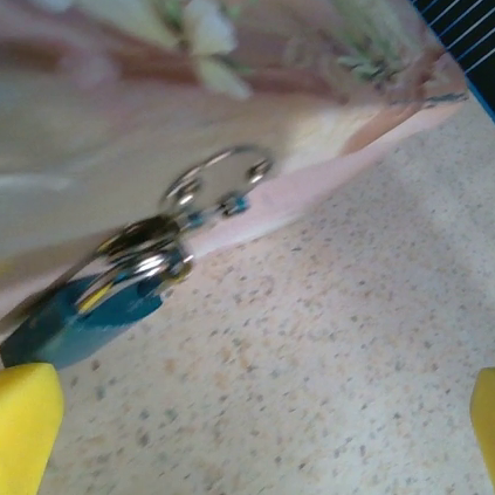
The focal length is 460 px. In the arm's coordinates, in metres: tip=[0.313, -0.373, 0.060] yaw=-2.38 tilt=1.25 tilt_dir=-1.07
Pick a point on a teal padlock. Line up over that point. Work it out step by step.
Teal padlock: at (77, 327)
Spot straight below the gripper: (164, 436)
Offset right in the picture ≈ -0.037 m
Offset up in the picture ≈ 0.006 m
Picture right, in the arm's axes = (cos(yaw), sin(yaw)) = (cos(-2.38), sin(-2.38)) = (-0.724, -0.690)
Picture up, in the arm's axes = (-sin(yaw), cos(yaw)) = (0.690, -0.724)
Move = offset right × picture right + offset up × picture up = -0.037 × (-0.724, -0.690) + 0.006 × (0.690, -0.724) = (0.031, 0.021) m
New position = tip + move = (0.313, -0.373) + (0.031, 0.021) = (0.344, -0.352) m
Length of the move = √(0.031² + 0.021²) = 0.037 m
Lined up before the move (within 0.02 m)? 0.037 ≥ 0.02, so no
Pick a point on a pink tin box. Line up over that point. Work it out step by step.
Pink tin box: at (60, 95)
Spot straight below the gripper: (164, 436)
Offset right in the picture ≈ -0.056 m
Offset up in the picture ≈ 0.009 m
Picture right, in the arm's axes = (cos(yaw), sin(yaw)) = (cos(-2.38), sin(-2.38)) = (-0.724, -0.690)
Picture up, in the arm's axes = (-sin(yaw), cos(yaw)) = (0.690, -0.724)
Move = offset right × picture right + offset up × picture up = -0.056 × (-0.724, -0.690) + 0.009 × (0.690, -0.724) = (0.047, 0.032) m
New position = tip + move = (0.313, -0.373) + (0.047, 0.032) = (0.360, -0.341) m
Length of the move = √(0.047² + 0.032²) = 0.057 m
Lined up before the move (within 0.02 m)? 0.057 ≥ 0.02, so no
